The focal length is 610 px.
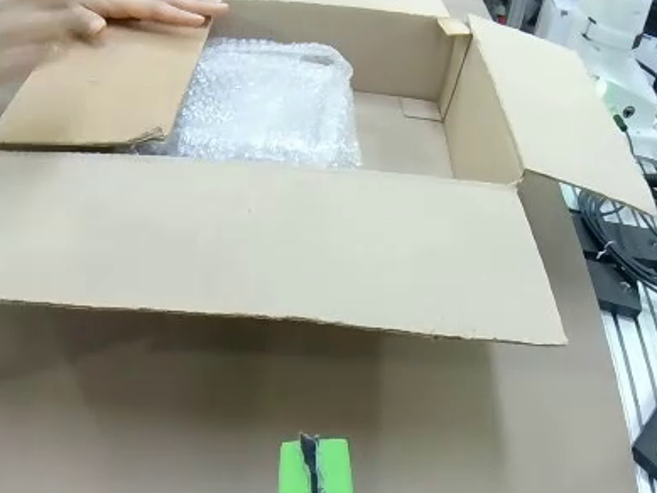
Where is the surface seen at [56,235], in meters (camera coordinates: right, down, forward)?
(-0.144, -0.008, 0.303)

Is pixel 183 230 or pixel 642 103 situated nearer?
pixel 183 230

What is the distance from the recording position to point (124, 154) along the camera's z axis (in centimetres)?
36.4

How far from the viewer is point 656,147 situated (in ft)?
2.927

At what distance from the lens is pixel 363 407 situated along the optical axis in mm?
372

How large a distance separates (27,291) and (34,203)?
0.071m

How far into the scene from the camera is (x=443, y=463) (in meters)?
0.350

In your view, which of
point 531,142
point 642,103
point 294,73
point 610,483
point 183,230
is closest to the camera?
point 183,230

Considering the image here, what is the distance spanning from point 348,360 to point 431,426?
7.0 cm

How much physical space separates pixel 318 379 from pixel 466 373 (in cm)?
10.2

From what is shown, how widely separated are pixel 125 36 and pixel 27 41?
0.186 m

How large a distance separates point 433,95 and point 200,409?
410mm

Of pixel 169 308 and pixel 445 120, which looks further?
pixel 445 120

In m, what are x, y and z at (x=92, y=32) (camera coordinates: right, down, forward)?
(-0.190, -0.180, 0.458)

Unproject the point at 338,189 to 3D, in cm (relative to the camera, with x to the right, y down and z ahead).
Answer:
(0.6, -3.3, 35.5)

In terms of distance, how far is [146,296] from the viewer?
0.278 m

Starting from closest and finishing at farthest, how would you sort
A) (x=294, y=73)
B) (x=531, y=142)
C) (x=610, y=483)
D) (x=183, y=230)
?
(x=183, y=230)
(x=610, y=483)
(x=531, y=142)
(x=294, y=73)

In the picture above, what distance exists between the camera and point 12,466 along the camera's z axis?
0.313 m

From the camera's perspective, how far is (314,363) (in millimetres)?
392

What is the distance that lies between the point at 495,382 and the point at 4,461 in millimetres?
321

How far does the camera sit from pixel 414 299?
0.970 ft

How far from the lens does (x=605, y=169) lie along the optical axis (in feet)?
1.362

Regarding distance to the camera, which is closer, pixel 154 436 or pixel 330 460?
pixel 330 460
